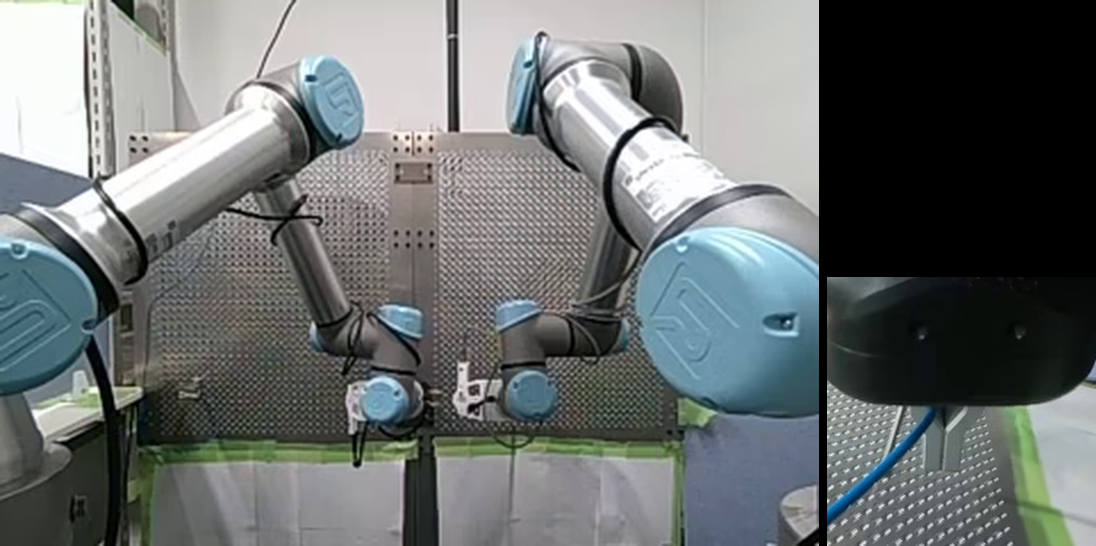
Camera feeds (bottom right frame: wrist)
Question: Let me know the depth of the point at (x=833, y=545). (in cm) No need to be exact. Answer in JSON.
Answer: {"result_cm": 35}

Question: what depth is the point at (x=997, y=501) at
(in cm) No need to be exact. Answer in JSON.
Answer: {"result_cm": 48}

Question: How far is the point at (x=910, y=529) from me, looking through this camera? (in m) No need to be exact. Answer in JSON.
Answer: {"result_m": 0.40}

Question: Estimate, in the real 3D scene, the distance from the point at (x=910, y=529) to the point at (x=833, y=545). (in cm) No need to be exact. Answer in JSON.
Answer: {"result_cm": 8}

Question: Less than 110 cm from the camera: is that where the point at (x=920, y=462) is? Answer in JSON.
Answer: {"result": true}

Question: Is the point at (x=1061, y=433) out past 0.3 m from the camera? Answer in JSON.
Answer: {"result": true}

